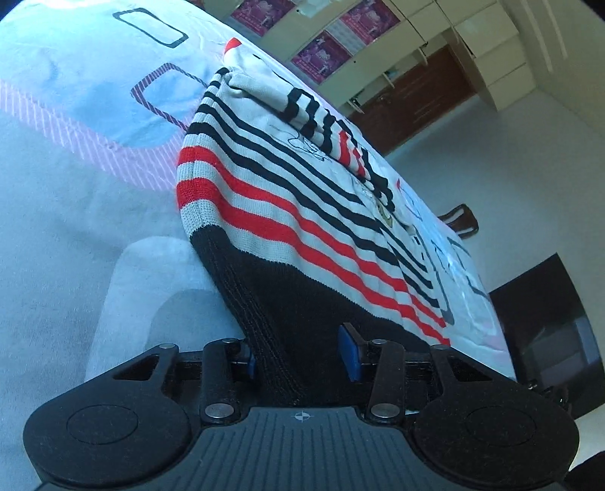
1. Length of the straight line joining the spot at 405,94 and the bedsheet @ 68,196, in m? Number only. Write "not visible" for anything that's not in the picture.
3.75
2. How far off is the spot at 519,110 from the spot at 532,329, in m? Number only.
2.61
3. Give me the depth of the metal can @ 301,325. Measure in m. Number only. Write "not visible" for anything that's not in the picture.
not visible
